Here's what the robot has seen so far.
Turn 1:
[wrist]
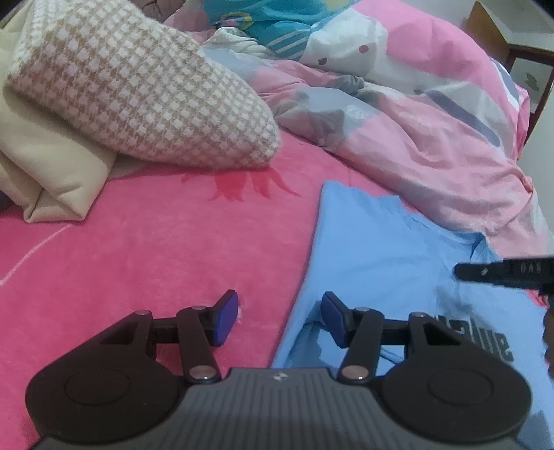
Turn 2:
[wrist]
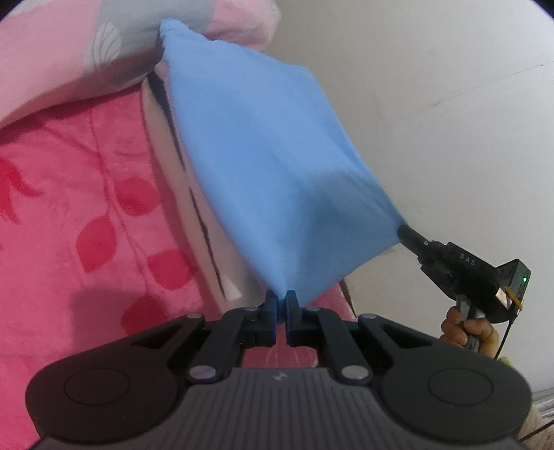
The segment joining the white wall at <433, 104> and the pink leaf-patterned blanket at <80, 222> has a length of 109.9 cm.
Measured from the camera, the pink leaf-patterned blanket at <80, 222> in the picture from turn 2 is 18.1 cm away.
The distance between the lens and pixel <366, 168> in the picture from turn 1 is 38.6 cm.
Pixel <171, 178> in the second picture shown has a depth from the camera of 23.4 cm.
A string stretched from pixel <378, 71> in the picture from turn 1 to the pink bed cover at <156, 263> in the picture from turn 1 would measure 55.9 cm.
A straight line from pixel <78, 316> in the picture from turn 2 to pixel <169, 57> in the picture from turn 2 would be 23.9 cm long.
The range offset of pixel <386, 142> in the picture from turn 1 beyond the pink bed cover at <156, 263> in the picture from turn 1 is 23.3 cm.
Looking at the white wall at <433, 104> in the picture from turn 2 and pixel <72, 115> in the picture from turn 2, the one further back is the white wall at <433, 104> in the picture from turn 2.
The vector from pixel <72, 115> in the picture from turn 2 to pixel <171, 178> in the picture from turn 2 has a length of 14.0 cm.
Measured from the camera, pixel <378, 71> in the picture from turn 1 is 44.8 cm away.
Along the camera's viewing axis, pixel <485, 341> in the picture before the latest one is 20.7 cm out.
